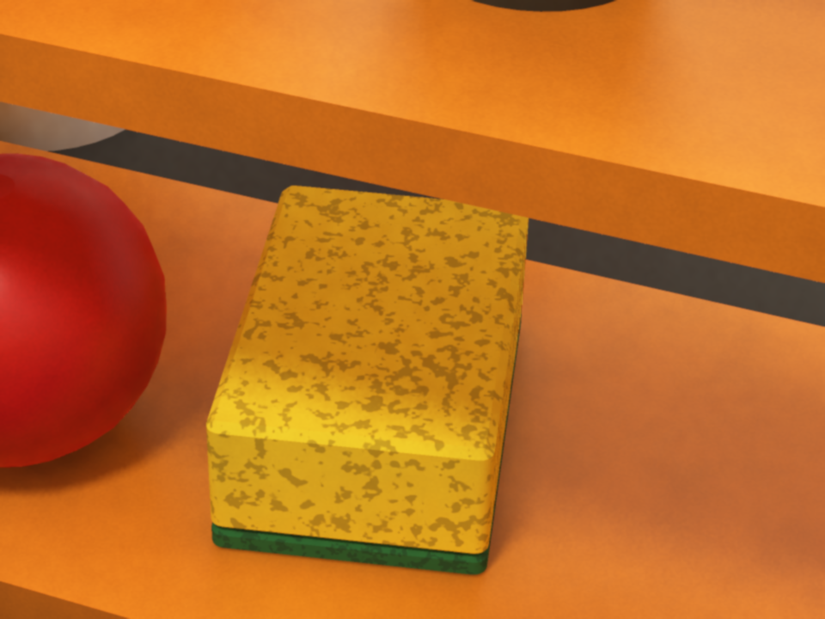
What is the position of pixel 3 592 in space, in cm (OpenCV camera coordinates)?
(-9.6, 6.7, 46.6)

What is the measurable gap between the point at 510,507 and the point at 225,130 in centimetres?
16.0

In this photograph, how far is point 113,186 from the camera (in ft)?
1.958

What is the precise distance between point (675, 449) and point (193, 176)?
7.86 inches

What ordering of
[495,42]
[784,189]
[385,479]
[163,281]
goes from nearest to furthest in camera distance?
[784,189] < [495,42] < [385,479] < [163,281]

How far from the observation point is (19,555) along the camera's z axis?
1.545 feet

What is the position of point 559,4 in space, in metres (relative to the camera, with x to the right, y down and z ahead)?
(0.028, -0.059, 0.380)

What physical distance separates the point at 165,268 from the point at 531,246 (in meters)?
0.114

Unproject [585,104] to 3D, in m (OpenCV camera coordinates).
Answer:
(0.031, -0.037, 0.354)

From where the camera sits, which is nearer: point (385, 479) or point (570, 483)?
point (385, 479)

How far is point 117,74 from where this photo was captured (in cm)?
36.6

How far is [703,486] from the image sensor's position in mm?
496

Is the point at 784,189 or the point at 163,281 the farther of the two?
the point at 163,281

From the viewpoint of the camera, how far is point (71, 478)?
19.41 inches

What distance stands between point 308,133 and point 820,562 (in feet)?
0.622

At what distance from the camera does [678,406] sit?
0.521 m

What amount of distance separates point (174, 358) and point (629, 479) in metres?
0.127

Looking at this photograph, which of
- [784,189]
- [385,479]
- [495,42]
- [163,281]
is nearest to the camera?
[784,189]

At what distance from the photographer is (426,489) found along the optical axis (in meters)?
0.454

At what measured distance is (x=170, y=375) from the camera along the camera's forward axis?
0.526 metres

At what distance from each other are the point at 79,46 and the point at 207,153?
10.80 inches

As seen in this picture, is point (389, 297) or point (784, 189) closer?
point (784, 189)

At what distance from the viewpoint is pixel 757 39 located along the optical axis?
37.5 centimetres
